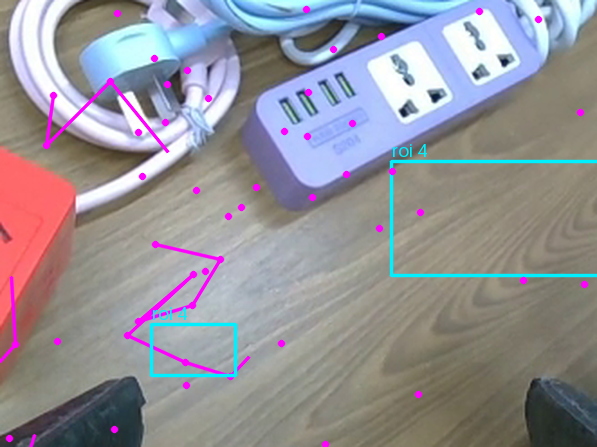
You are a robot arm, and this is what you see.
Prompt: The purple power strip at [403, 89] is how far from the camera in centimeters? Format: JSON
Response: {"value_cm": 34.2}

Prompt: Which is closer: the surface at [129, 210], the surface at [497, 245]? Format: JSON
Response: {"value": "surface at [129, 210]"}

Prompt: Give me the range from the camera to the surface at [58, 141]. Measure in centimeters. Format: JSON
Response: {"value_cm": 31.3}

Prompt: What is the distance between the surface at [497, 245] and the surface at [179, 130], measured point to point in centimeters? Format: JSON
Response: {"value_cm": 17.6}

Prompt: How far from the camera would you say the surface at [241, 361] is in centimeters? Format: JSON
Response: {"value_cm": 30.6}

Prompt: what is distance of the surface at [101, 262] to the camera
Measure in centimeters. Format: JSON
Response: {"value_cm": 30.1}

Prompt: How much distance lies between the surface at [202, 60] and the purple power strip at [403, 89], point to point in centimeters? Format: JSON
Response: {"value_cm": 9.3}

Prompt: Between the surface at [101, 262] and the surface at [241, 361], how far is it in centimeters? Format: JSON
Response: {"value_cm": 7.1}

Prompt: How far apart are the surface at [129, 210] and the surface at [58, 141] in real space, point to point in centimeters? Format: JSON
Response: {"value_cm": 4.0}

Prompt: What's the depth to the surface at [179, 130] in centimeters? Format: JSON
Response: {"value_cm": 30.9}

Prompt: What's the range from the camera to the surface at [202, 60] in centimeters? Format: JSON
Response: {"value_cm": 32.1}

